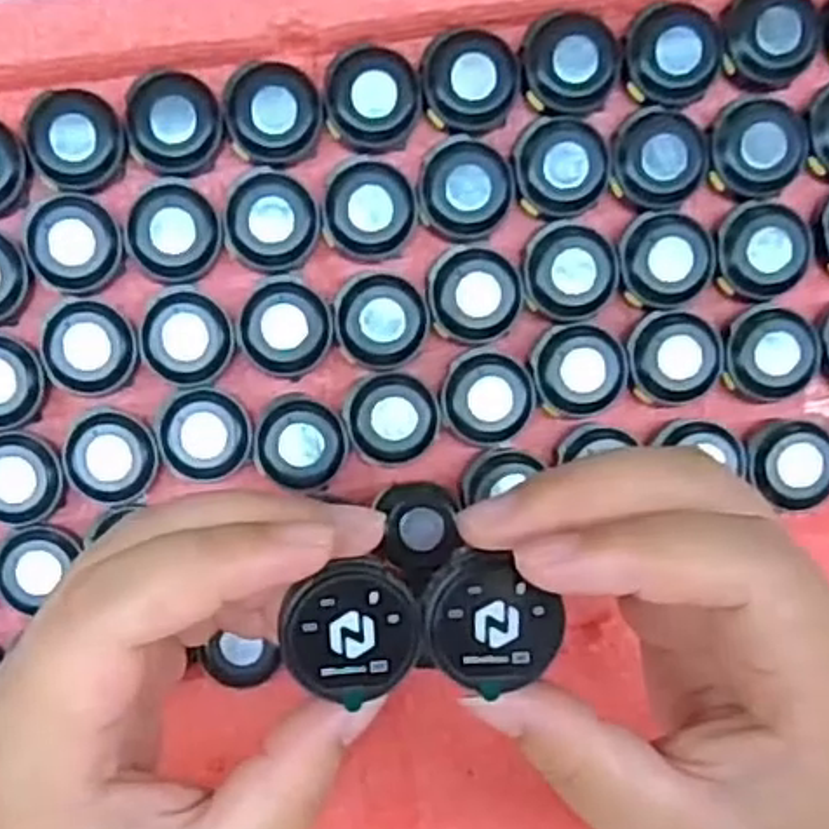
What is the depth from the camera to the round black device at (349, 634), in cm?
20.8
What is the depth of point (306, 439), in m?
0.315
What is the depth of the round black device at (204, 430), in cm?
31.9
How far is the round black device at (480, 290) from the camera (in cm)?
31.8
